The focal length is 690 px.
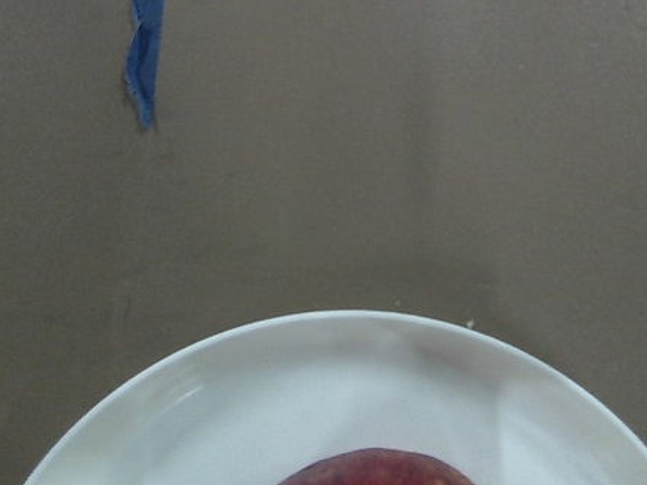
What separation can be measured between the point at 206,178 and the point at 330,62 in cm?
4.7

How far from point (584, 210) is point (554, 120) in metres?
0.026

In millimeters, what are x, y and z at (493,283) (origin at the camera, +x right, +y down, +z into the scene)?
(46, 11, 185)

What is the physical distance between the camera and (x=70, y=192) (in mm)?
190

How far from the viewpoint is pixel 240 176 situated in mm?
189

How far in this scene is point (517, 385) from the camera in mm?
171

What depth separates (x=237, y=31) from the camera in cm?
19.0

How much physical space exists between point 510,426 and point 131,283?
0.349 ft

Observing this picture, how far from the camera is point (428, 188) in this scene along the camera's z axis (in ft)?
0.612

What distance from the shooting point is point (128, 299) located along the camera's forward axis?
0.189 m

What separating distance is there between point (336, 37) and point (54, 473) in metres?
0.132

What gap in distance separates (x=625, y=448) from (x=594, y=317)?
0.035 m

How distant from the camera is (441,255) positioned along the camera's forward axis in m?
0.186

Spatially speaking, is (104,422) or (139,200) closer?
(104,422)

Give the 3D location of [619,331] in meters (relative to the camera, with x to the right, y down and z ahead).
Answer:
(0.080, 0.024, 0.183)

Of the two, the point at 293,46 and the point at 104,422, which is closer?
the point at 104,422

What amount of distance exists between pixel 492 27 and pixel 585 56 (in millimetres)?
27

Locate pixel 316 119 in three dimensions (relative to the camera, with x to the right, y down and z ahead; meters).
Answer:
(-0.002, -0.034, 0.189)

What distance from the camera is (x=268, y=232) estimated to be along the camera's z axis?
0.188 m

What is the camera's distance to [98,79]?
0.191 m
